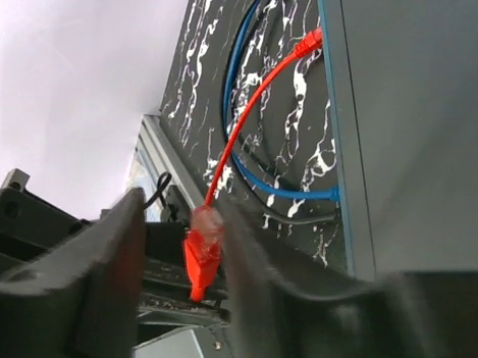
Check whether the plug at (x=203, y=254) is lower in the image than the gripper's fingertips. Yes.
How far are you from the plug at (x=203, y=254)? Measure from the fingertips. 2.1 centimeters away.
